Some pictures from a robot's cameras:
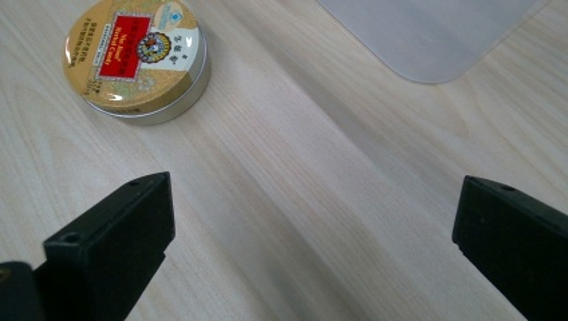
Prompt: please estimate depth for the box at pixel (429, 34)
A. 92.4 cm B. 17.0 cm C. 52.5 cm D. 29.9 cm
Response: B. 17.0 cm

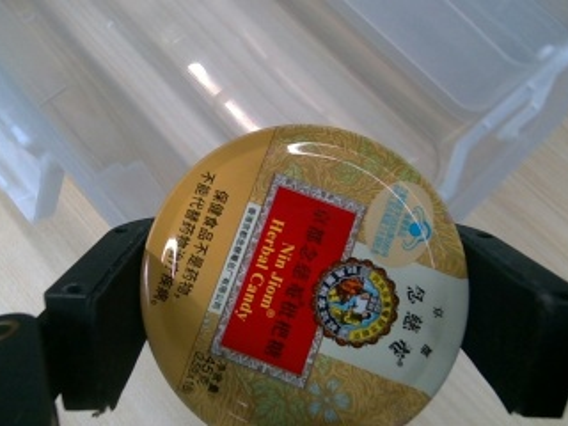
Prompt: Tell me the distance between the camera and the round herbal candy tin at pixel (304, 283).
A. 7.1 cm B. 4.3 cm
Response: A. 7.1 cm

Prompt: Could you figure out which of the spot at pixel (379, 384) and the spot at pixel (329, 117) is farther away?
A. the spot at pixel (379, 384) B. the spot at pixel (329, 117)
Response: B. the spot at pixel (329, 117)

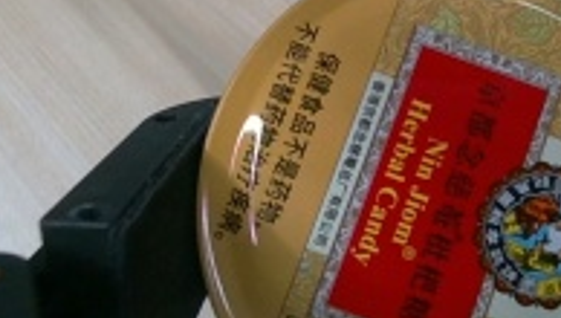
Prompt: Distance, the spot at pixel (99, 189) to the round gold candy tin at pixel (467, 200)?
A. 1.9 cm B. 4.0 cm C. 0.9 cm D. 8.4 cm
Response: B. 4.0 cm

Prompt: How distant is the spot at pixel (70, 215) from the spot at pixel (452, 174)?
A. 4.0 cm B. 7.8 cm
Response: A. 4.0 cm

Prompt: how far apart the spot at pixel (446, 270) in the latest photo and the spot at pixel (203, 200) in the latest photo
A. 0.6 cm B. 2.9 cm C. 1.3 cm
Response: B. 2.9 cm

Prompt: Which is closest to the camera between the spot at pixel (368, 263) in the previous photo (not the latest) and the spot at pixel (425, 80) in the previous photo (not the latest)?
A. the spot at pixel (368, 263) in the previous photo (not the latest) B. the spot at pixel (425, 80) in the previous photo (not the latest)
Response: A. the spot at pixel (368, 263) in the previous photo (not the latest)

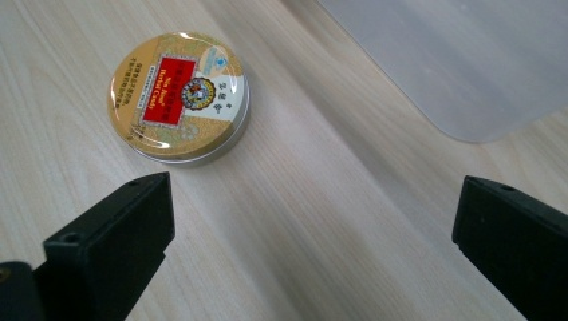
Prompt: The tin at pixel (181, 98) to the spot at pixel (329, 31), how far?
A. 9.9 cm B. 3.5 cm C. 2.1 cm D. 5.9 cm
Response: A. 9.9 cm

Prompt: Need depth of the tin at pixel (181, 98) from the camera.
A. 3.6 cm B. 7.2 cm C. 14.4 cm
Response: C. 14.4 cm

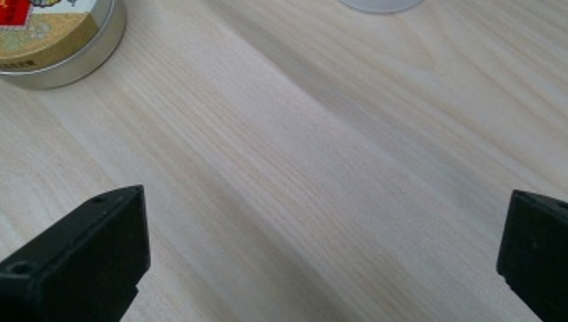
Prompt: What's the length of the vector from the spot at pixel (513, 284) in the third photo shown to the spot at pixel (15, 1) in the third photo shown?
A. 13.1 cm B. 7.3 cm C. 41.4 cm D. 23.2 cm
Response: D. 23.2 cm

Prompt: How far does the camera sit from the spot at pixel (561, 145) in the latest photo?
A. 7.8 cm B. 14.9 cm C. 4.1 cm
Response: B. 14.9 cm

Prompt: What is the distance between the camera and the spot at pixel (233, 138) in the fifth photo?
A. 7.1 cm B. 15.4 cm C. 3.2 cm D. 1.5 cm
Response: B. 15.4 cm

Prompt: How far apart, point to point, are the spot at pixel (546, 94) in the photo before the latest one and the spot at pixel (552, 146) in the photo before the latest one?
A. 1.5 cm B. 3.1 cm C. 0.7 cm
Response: B. 3.1 cm

